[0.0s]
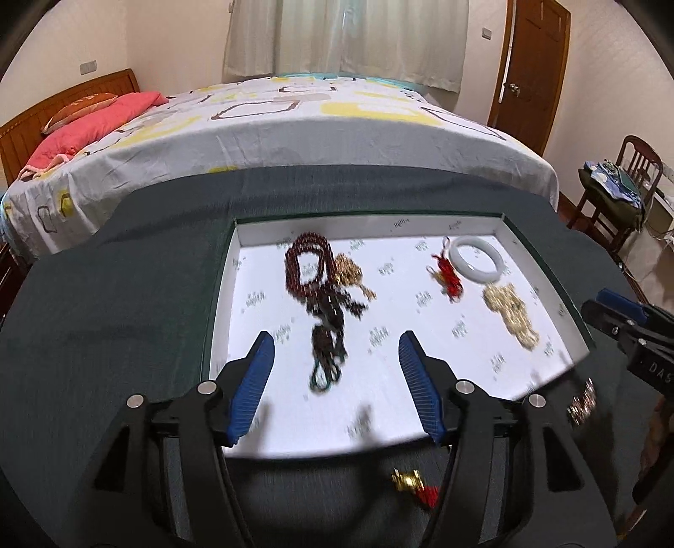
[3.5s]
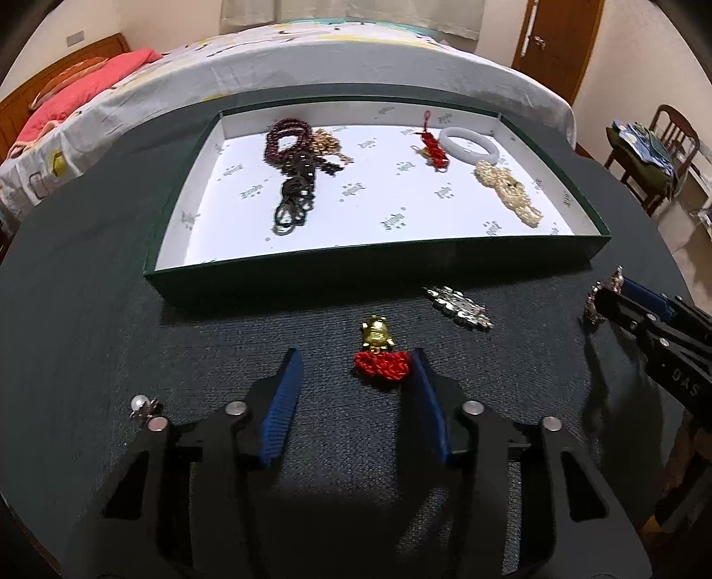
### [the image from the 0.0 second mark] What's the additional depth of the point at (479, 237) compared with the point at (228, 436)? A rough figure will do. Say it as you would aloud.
twenty-four centimetres

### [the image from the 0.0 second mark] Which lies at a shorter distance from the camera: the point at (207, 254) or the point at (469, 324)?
the point at (469, 324)

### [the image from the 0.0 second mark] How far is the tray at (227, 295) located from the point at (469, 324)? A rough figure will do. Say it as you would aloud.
twenty-one centimetres

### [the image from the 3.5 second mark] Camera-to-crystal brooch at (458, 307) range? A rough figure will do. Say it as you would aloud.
fourteen centimetres

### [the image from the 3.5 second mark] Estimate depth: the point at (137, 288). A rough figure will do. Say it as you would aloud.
fourteen centimetres

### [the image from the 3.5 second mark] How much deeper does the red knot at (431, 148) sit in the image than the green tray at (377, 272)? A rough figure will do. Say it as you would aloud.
eight centimetres

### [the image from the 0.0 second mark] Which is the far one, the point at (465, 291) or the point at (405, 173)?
the point at (405, 173)

